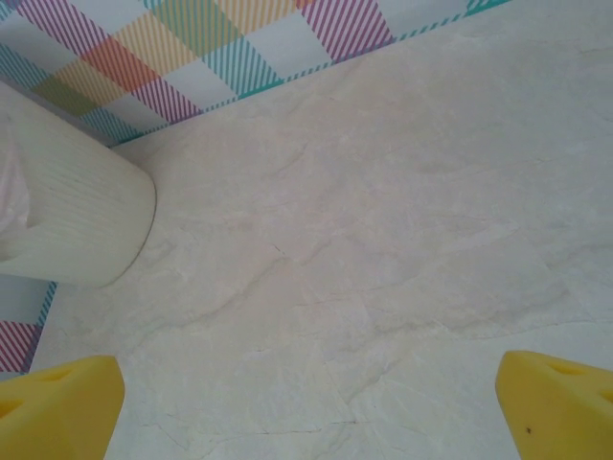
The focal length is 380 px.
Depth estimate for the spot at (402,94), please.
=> 42.2 cm
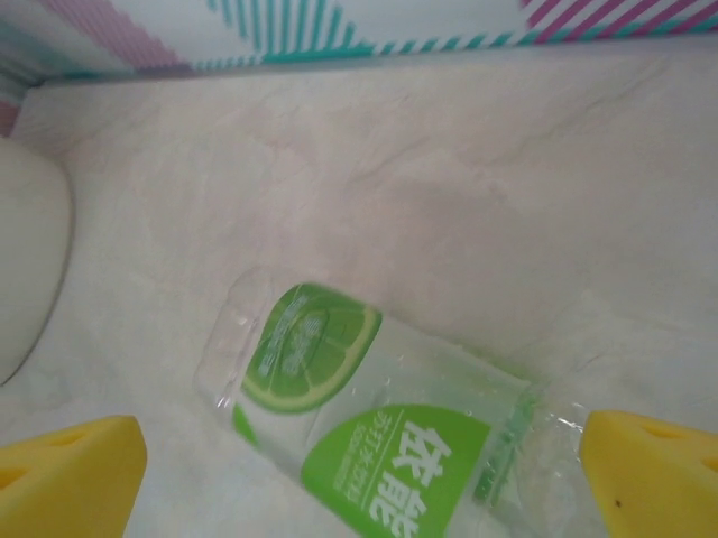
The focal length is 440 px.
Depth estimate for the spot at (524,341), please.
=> 15.0 cm
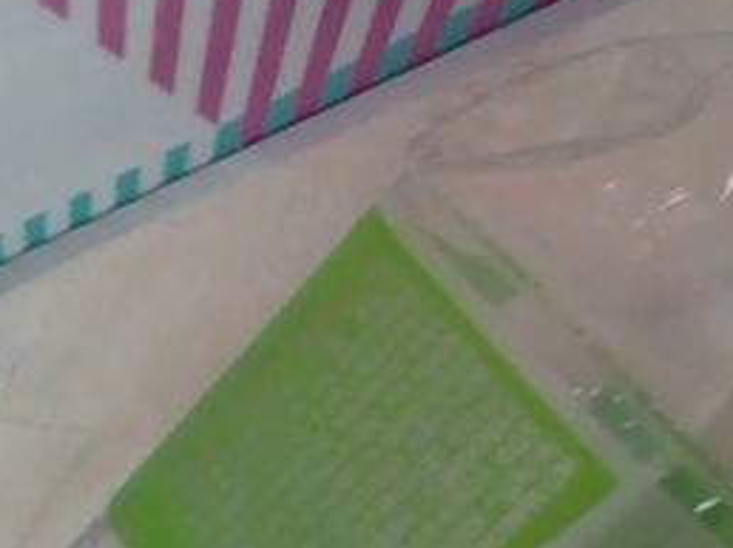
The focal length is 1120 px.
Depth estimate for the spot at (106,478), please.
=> 19.0 cm
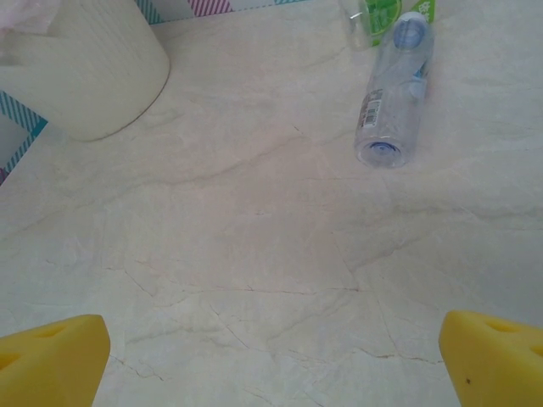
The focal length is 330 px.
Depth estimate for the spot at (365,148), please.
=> 30.4 cm
